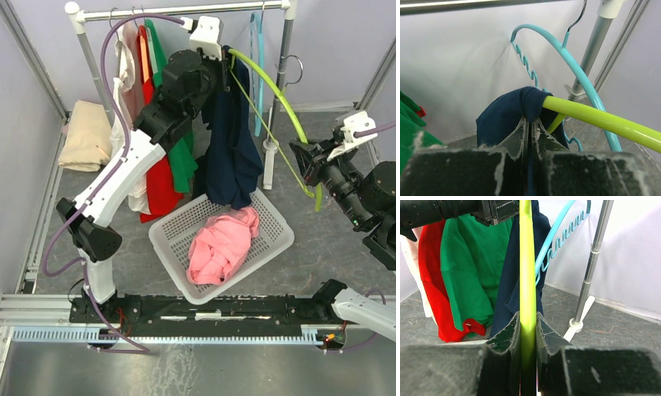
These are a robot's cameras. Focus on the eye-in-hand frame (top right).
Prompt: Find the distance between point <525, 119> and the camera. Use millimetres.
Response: 128 mm

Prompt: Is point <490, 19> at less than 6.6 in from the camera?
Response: No

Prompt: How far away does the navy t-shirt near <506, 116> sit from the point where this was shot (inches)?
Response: 5.8 in

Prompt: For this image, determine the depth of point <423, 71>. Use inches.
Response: 14.5 in

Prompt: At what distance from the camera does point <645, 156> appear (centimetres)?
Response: 63.3 cm

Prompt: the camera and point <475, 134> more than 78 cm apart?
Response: No

